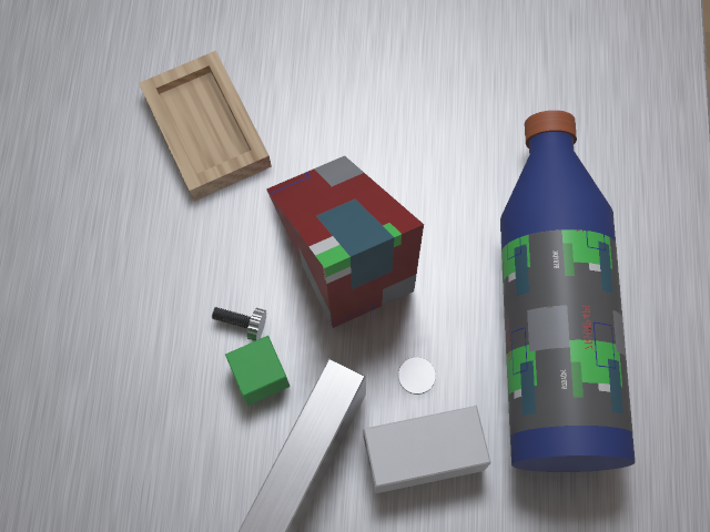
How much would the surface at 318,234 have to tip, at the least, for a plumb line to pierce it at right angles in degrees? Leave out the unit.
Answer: 48
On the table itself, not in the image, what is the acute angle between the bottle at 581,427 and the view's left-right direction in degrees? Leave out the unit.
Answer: 90
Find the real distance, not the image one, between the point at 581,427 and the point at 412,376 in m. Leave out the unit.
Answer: 0.111
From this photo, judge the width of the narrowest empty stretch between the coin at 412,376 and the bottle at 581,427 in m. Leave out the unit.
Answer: 0.044
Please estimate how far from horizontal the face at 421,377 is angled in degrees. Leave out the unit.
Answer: 0
